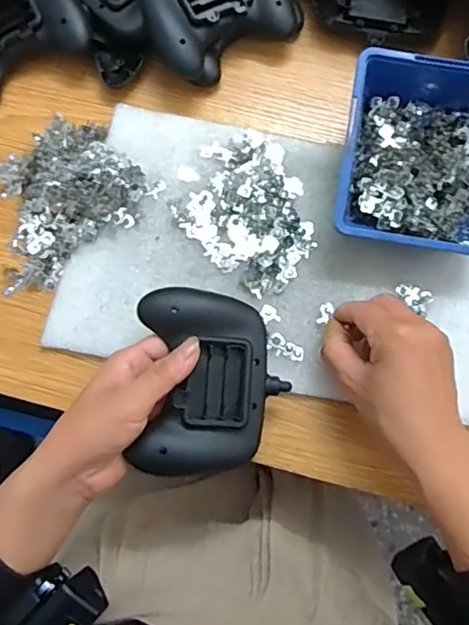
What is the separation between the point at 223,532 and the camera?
44.1cm

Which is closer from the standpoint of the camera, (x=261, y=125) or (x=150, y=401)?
(x=150, y=401)

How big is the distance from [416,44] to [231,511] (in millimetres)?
454

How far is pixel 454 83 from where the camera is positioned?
1.330 ft

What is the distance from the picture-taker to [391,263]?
416 millimetres

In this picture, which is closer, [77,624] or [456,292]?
[77,624]

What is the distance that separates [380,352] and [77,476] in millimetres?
199

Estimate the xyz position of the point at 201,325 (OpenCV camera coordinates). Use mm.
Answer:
(-23, 9, 359)

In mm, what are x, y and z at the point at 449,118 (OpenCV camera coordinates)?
(166, -150, 400)

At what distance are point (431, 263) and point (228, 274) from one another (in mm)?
161

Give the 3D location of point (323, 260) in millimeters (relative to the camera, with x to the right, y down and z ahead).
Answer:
(70, -42, 418)

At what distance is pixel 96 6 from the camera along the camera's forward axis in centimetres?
43.7

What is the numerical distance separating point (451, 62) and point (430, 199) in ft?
0.33

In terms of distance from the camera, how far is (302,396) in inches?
16.12

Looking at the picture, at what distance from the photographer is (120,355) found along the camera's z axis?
349 millimetres

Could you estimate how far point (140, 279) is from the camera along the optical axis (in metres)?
0.41

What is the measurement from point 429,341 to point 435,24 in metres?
0.31

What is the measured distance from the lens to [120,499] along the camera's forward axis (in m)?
0.47

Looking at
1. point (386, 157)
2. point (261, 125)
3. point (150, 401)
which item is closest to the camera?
point (150, 401)

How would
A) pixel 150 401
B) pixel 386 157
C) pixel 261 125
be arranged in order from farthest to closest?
pixel 261 125 > pixel 386 157 > pixel 150 401

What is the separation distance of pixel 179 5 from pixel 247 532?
0.43m

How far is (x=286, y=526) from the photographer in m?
0.46

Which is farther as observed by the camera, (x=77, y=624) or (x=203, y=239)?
(x=203, y=239)
